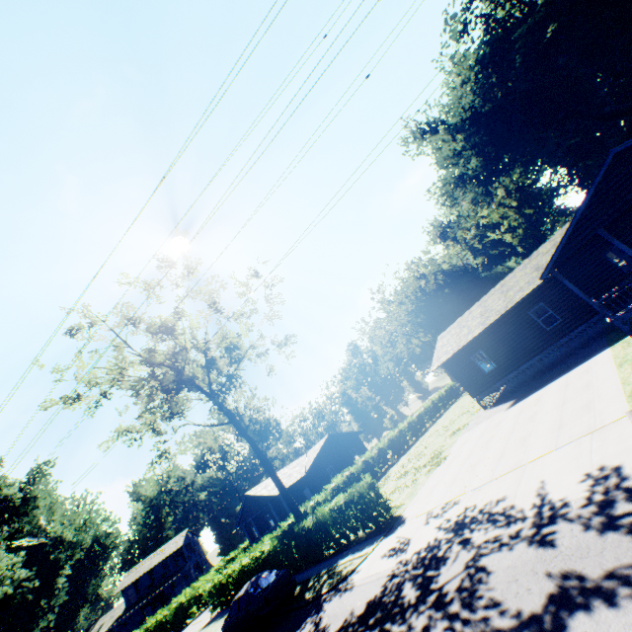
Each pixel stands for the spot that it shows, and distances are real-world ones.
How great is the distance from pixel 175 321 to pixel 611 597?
23782 millimetres

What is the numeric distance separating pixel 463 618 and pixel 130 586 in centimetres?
6803

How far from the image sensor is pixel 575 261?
63.5 ft

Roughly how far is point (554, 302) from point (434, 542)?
17.6 meters

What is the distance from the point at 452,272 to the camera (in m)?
49.7

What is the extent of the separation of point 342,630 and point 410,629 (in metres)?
3.10

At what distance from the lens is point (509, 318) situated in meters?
22.0

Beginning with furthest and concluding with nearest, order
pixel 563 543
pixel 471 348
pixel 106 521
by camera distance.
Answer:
pixel 106 521 → pixel 471 348 → pixel 563 543

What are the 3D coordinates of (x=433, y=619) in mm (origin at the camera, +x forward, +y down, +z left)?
(6535, 6280, -2420)

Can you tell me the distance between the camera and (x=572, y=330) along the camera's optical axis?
19828 millimetres

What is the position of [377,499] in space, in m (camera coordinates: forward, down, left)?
(15.32, 8.88, -2.99)

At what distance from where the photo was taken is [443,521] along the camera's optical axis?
10.4m

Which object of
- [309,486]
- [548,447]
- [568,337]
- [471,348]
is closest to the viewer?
[548,447]

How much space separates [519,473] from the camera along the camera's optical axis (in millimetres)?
9820

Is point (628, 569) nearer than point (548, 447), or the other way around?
point (628, 569)

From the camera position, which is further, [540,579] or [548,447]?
[548,447]

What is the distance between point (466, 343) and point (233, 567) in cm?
2380

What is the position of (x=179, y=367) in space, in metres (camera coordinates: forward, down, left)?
(24.62, 4.04, 10.66)

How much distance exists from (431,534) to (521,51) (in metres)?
41.8

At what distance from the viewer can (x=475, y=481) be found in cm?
1195

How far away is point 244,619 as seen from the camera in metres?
13.9

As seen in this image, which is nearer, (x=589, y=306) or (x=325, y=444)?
(x=589, y=306)

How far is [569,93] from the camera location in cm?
3162
